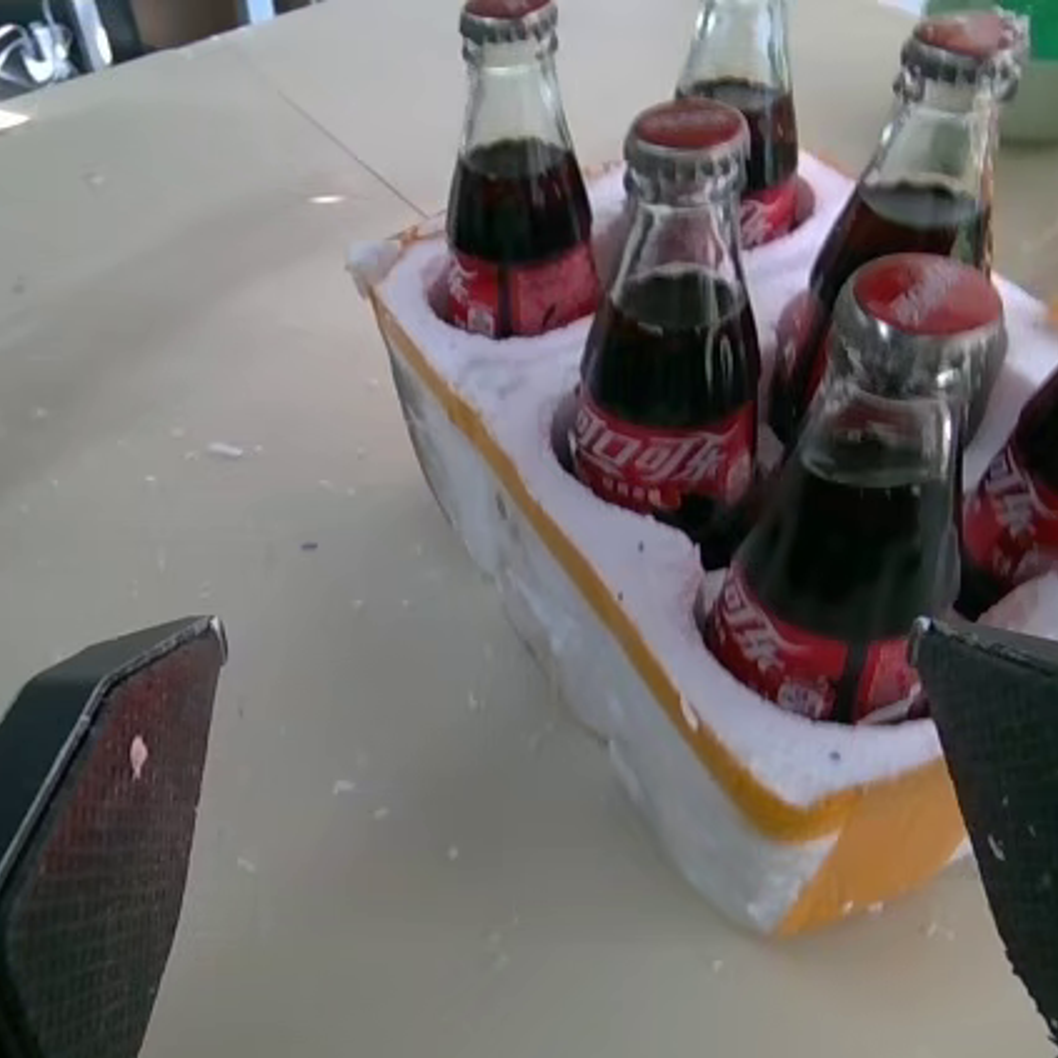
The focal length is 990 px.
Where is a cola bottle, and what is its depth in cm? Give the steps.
Location: (669, 398)
Edge pixels: (645, 512), (726, 105)
Size in the image = sqrt((726 - 645)**2 + (512 - 105)**2) = 415 px
Real size ~ 10.0 cm
Distance = focal length * real size / size in the image = 990 * 10.0 / 415 = 23.9 cm
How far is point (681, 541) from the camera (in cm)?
25.0
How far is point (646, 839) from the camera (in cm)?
30.4
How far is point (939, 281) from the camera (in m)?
0.182
